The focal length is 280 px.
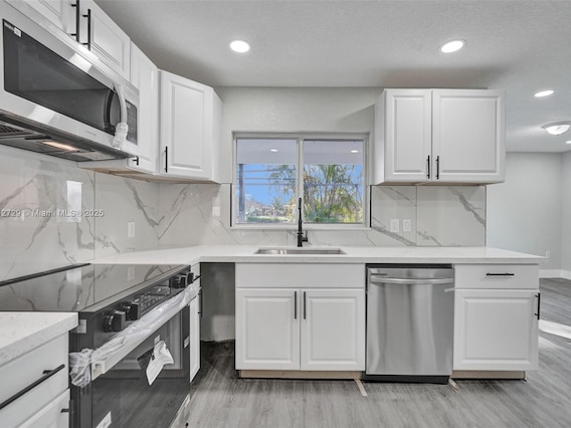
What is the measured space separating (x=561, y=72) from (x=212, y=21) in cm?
276

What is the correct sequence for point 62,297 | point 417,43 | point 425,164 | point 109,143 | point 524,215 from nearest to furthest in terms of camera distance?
point 62,297
point 109,143
point 417,43
point 425,164
point 524,215

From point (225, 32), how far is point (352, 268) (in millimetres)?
1803

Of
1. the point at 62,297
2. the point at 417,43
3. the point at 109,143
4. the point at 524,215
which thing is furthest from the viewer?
the point at 524,215

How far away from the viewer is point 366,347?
200 cm

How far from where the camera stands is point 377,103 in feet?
8.21

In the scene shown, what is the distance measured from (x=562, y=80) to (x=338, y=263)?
2.57 meters

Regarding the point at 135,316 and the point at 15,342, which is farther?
the point at 135,316

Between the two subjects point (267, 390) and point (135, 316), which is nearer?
point (135, 316)

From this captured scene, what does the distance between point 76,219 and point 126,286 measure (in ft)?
2.62

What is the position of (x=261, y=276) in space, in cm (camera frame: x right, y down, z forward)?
(-16, 45, 203)

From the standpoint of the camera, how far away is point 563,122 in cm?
342

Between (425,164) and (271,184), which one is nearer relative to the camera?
(425,164)

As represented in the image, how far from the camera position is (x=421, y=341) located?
6.41 ft

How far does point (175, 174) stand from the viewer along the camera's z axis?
215 centimetres

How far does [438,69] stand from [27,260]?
2974 mm

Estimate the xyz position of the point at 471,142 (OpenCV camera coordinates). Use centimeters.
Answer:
(151, -58, 223)

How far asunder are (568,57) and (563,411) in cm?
245

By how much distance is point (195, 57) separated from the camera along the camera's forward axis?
86.4 inches

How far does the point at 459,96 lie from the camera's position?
2.23 meters

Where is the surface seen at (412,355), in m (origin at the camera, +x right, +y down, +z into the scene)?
(0.90, 0.99, 1.96)

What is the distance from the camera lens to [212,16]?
1.73m

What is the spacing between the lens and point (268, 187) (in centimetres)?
281
